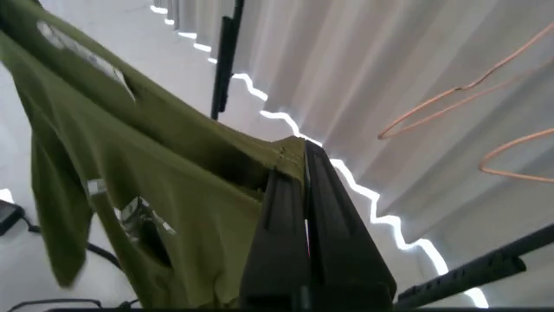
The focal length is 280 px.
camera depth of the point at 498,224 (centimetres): 101.3
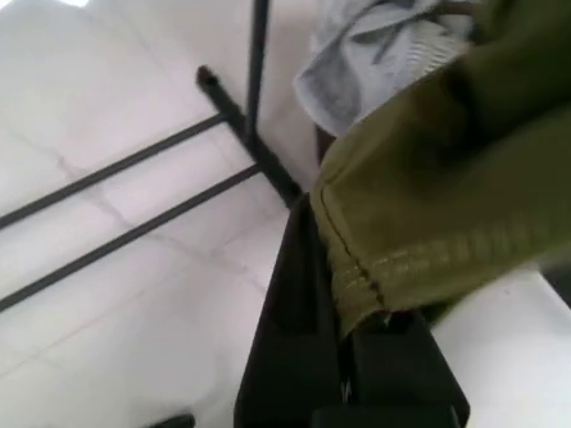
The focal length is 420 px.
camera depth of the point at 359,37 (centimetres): 42.4
